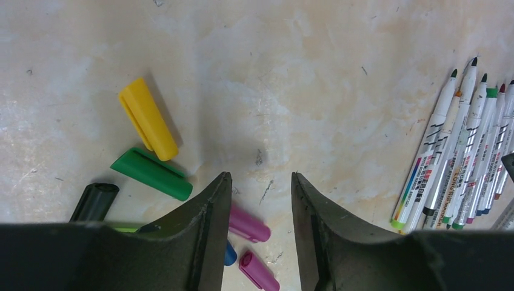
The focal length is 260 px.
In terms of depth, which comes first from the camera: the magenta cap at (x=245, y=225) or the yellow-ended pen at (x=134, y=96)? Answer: The yellow-ended pen, it seems.
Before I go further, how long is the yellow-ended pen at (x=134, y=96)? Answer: Around 4 centimeters, longest side.
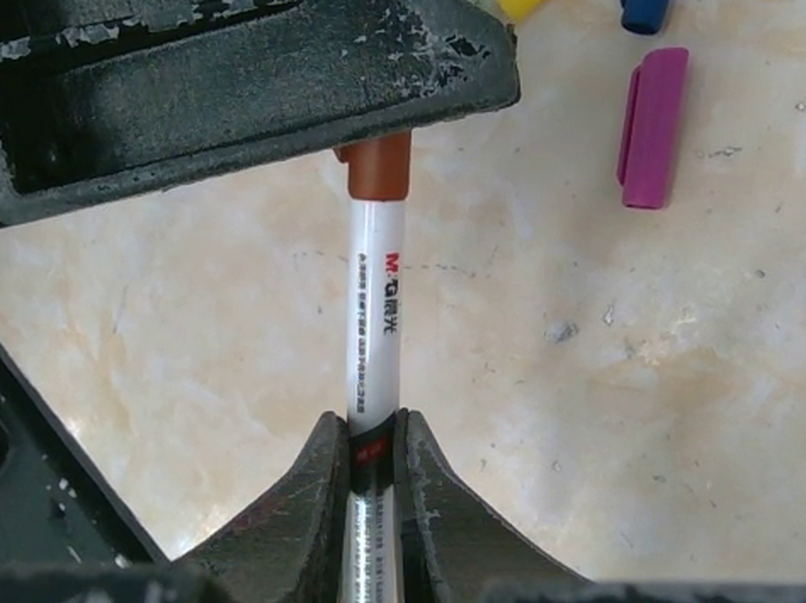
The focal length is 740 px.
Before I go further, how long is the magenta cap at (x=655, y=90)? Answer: Around 4 centimeters, longest side.
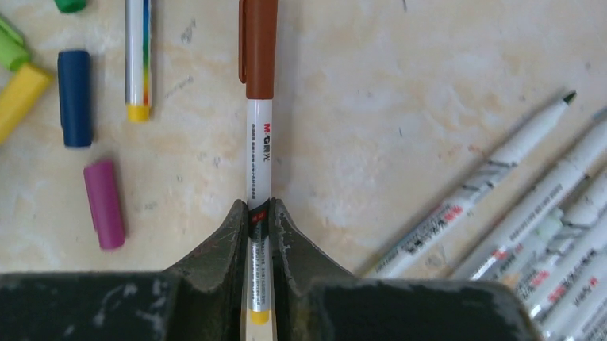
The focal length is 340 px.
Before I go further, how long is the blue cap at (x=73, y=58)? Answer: Around 4 centimeters, longest side.
